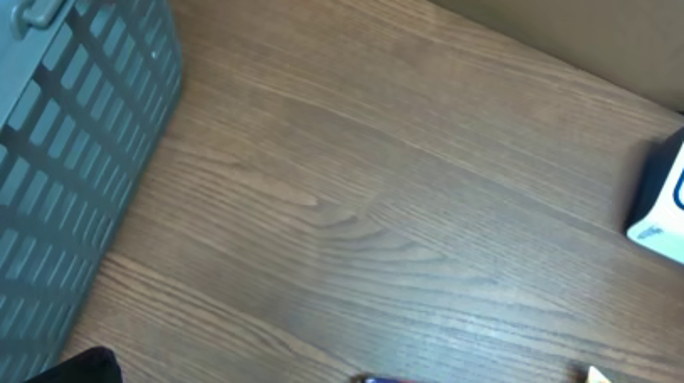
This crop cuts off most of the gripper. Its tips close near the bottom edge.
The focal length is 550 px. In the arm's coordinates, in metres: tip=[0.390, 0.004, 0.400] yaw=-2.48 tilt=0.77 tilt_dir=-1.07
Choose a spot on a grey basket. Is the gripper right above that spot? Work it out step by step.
Grey basket: at (21, 47)
Going straight down, the gripper lands at: (324, 360)
Offset right in the image ≈ -0.156 m
Offset up in the image ≈ 0.140 m
Image right, in the arm's axes = (cos(yaw), sin(yaw)) = (cos(-2.48), sin(-2.48)) = (-0.789, -0.614)
Image up, in the arm's axes = (-sin(yaw), cos(yaw)) = (0.614, -0.789)
Move = offset right × image right + offset up × image up = -0.156 × (-0.789, -0.614) + 0.140 × (0.614, -0.789) = (0.209, -0.015) m
Goal = tip + move = (0.390, 0.004) + (0.209, -0.015) = (0.599, -0.011) m
Length of the move = √(0.209² + (-0.015)²) = 0.210 m
Lined up (within 0.02 m)? 0.210 ≥ 0.02, so no
